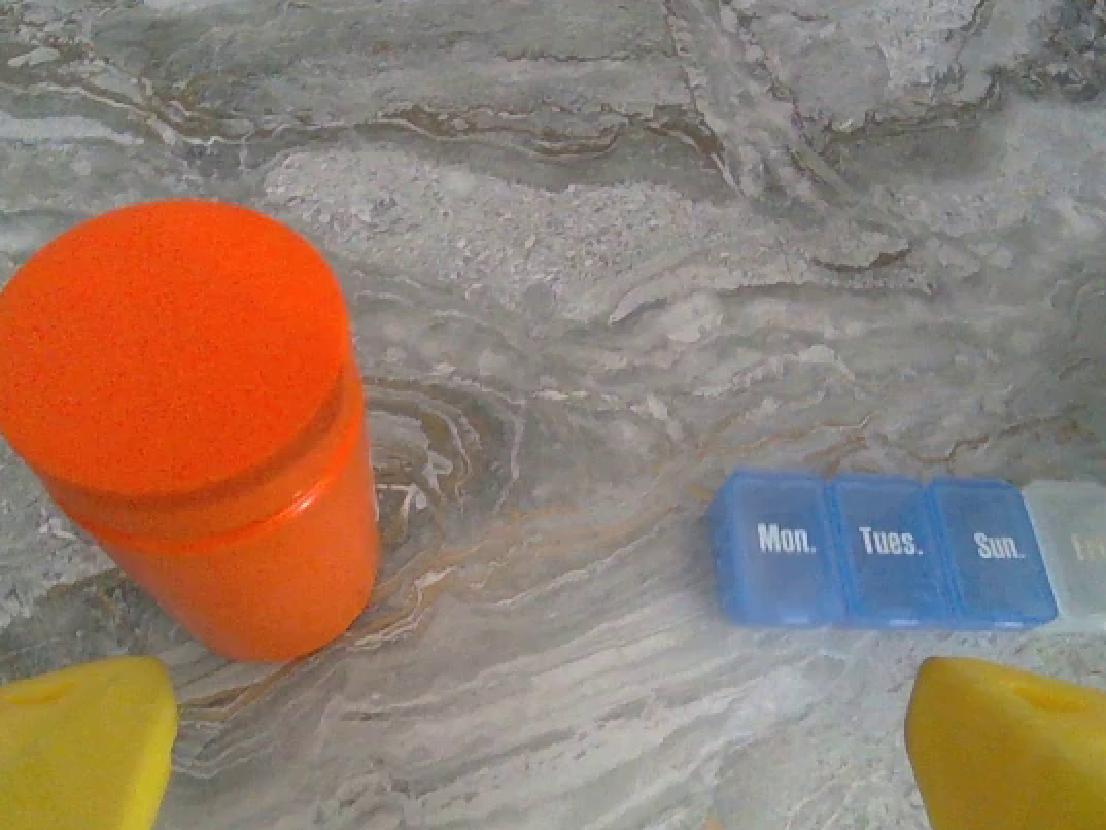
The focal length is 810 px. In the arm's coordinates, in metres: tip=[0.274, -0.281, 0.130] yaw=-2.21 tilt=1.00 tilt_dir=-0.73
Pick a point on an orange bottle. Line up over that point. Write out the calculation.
Orange bottle: pixel (180, 441)
Going straight down, the gripper lands at: (479, 801)
Gap right in the image ≈ -0.048 m
Gap up in the image ≈ 0.033 m
Image right, in the arm's axes = (cos(yaw), sin(yaw)) = (cos(-2.21), sin(-2.21)) = (-0.597, -0.803)
Image up, in the arm's axes = (-sin(yaw), cos(yaw)) = (0.803, -0.597)
Move = gap right · image right + gap up · image up = -0.048 · (-0.597, -0.803) + 0.033 · (0.803, -0.597) = (0.055, 0.019) m
New position = tip + move = (0.274, -0.281) + (0.055, 0.019) = (0.329, -0.262) m
Length of the move = √(0.055² + 0.019²) = 0.058 m
Lined up before the move (within 0.02 m)? 0.058 ≥ 0.02, so no
